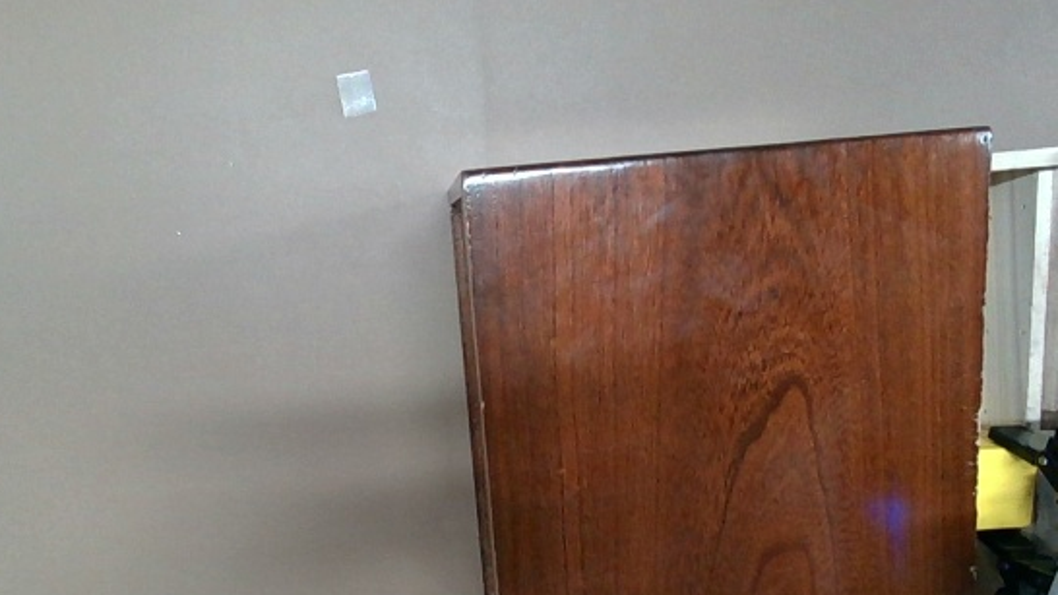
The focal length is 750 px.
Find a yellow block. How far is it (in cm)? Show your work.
Pixel: (1004, 477)
Edges: (1004, 525), (1007, 451)
Apparent size = √((1007 − 1004)² + (525 − 451)²) = 74 px
True size ≈ 4.3 cm
Depth = focal length × true size ÷ apparent size = 750 × 4.3 ÷ 74 = 43.6 cm
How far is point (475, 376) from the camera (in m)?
0.379
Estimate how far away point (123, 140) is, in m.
0.541
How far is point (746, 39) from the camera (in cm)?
54.4
